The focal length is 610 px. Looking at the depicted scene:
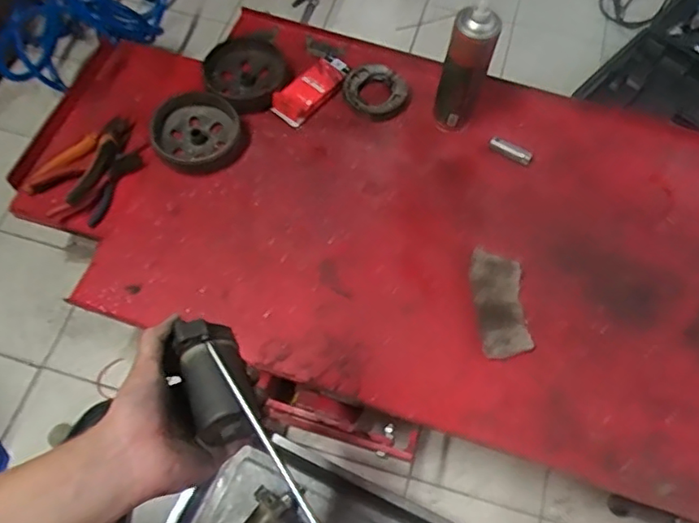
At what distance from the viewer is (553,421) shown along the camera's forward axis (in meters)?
0.788

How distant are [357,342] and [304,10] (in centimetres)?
89.9

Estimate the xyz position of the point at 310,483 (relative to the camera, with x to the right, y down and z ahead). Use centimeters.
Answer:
(-5.9, 33.4, 91.3)

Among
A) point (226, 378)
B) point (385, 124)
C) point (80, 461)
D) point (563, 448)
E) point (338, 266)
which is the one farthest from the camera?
point (385, 124)

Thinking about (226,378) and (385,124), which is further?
(385,124)

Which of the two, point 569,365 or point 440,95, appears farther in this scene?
point 440,95

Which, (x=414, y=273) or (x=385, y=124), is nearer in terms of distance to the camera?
(x=414, y=273)

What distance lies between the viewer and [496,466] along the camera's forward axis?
0.943 meters

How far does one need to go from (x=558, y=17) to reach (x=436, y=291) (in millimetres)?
937

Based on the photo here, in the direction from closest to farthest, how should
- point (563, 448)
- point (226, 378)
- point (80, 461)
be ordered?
point (80, 461) < point (226, 378) < point (563, 448)

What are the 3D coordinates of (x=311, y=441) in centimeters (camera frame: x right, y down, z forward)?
(-5.8, 27.6, 93.1)

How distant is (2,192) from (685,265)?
106.9 centimetres

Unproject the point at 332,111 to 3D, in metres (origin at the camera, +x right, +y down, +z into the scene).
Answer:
(-0.027, -0.246, 0.998)

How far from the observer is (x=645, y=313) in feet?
2.835

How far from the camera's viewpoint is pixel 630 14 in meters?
1.447

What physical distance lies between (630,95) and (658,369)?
690 mm

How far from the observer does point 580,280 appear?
2.895 ft

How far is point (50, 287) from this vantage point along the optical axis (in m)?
1.042

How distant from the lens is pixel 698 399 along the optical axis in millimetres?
804

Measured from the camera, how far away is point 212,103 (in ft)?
3.247

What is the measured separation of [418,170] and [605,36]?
792mm

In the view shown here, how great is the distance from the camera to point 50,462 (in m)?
0.403

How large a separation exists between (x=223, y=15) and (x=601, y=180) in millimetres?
948
